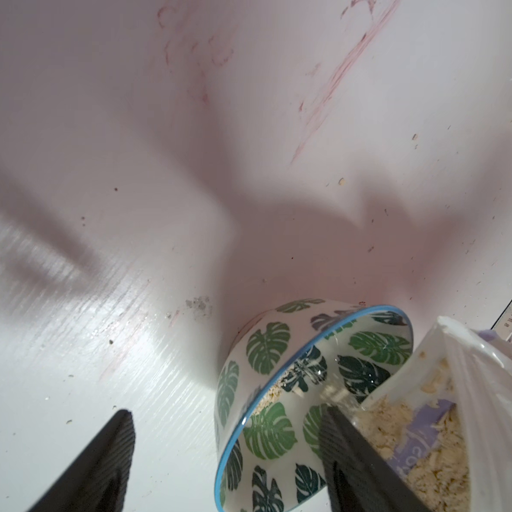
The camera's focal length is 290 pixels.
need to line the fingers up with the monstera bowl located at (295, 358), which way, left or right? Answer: right
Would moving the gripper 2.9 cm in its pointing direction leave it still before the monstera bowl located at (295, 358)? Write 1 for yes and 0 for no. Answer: 0
